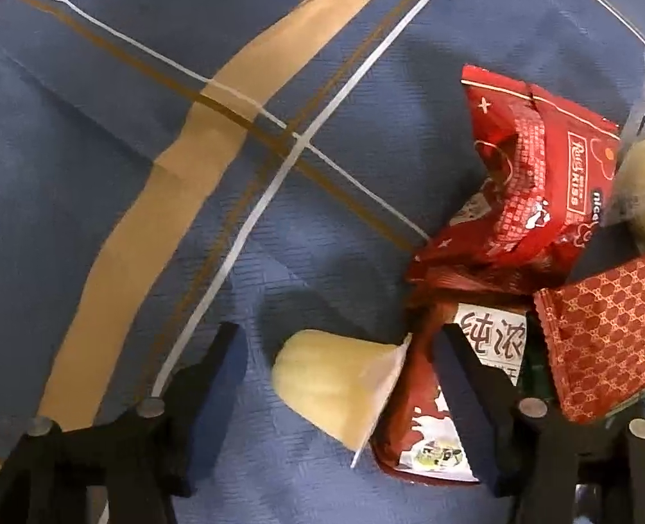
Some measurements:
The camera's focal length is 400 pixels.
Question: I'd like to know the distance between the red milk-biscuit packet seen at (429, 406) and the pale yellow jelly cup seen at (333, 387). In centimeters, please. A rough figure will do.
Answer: 3 centimetres.

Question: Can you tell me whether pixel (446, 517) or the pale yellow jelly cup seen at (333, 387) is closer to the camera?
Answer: The pale yellow jelly cup seen at (333, 387).

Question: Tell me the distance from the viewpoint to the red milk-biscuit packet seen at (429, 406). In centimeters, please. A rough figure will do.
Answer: 12 centimetres.

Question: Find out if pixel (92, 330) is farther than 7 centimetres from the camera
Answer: Yes.

